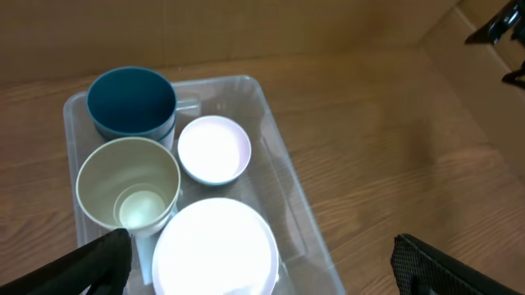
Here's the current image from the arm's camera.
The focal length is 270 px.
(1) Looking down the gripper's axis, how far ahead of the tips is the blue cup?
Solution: about 25.1 cm
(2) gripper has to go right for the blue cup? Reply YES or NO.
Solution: NO
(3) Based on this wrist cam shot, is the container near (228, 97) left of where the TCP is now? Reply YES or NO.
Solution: YES
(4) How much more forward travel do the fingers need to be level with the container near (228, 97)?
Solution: about 37.7 cm
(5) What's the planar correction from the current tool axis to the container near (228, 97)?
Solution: 6.0 cm to the left, 5.0 cm down
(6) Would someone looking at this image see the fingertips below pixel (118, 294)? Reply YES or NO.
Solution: NO
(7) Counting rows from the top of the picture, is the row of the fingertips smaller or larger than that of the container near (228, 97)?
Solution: larger
